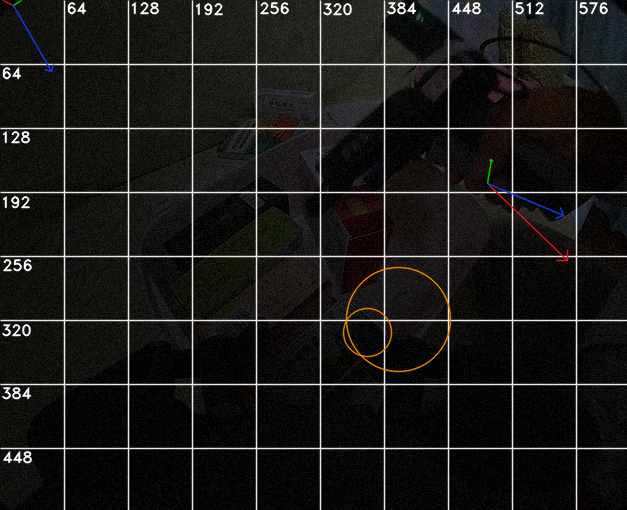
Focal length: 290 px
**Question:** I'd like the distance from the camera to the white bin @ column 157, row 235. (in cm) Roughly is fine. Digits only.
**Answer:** 24

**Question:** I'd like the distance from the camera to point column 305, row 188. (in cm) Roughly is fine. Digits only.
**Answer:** 32

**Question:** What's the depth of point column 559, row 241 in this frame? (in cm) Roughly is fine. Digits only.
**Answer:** 29

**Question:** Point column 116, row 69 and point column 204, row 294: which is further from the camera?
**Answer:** point column 116, row 69

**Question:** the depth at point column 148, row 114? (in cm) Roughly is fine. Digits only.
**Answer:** 41

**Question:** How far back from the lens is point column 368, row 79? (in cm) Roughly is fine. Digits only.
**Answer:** 62

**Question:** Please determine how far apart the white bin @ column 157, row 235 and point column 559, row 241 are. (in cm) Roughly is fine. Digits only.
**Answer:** 47

